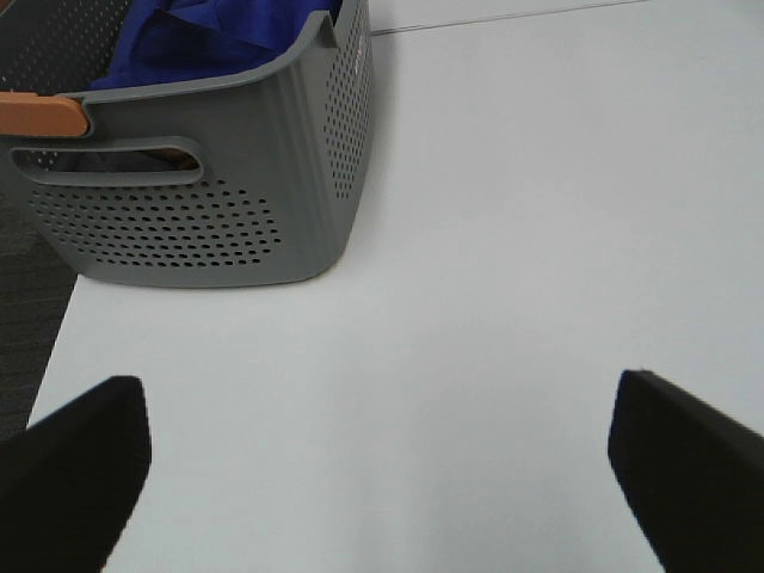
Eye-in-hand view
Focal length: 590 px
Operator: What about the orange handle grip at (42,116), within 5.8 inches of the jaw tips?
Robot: no
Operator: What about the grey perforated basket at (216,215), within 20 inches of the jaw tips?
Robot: yes
